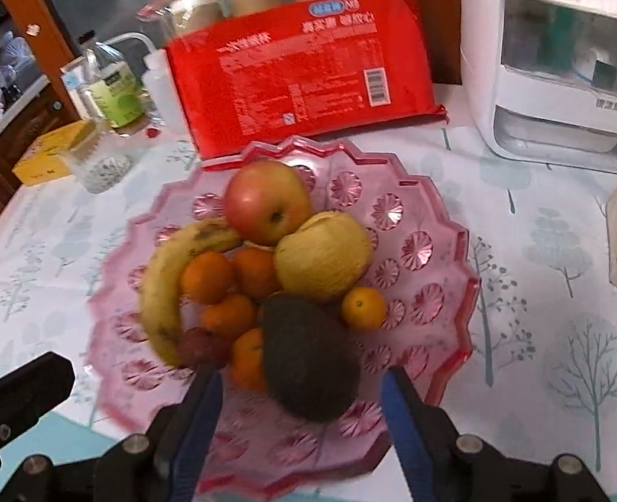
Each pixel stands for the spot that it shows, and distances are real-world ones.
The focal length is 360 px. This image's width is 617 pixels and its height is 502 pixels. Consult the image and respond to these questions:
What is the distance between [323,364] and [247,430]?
7.3 cm

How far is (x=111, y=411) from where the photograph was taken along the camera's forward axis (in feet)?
0.62

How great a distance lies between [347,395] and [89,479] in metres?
0.14

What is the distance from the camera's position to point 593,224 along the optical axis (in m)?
0.28

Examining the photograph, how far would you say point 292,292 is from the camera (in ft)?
0.78

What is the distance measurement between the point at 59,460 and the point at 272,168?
0.33 meters

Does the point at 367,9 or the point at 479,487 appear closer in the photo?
the point at 479,487

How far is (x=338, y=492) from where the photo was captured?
0.20 metres

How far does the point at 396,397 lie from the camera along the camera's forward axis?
104mm

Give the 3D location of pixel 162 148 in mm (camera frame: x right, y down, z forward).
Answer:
(-211, -153, 484)

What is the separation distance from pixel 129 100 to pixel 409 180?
0.47m

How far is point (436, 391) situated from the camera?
0.17 metres

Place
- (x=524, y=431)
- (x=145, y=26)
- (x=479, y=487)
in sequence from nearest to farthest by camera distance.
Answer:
(x=479, y=487), (x=524, y=431), (x=145, y=26)

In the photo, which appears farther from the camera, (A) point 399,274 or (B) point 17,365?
(B) point 17,365

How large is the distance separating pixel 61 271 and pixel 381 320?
1.275 feet

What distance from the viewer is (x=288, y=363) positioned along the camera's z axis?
18.7 cm

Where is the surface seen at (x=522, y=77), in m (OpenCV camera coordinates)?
(0.188, -0.157, 0.252)

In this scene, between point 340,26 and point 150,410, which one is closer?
point 150,410

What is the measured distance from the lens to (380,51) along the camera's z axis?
0.34 meters

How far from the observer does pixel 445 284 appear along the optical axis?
0.22 metres

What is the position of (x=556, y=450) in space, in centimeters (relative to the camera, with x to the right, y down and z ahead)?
(17.8, 13.6, 18.1)

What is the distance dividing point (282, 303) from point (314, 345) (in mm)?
37

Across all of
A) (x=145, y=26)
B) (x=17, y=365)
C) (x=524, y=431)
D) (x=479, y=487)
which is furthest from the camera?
(x=145, y=26)
